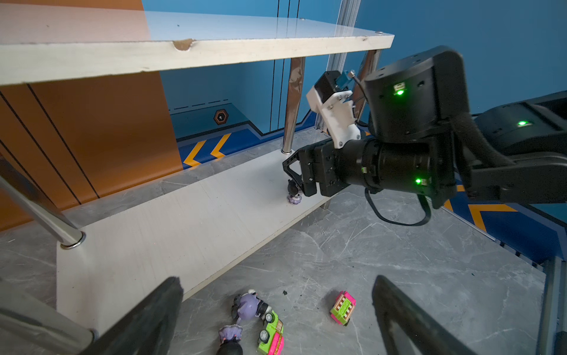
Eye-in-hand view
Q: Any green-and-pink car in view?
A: yes
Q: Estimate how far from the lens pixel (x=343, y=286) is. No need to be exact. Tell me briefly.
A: The depth is 15 inches.
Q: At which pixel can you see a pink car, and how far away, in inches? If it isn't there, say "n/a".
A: (x=343, y=307), 12 inches
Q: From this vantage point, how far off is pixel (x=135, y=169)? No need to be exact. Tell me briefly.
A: Somewhere near 20 inches.
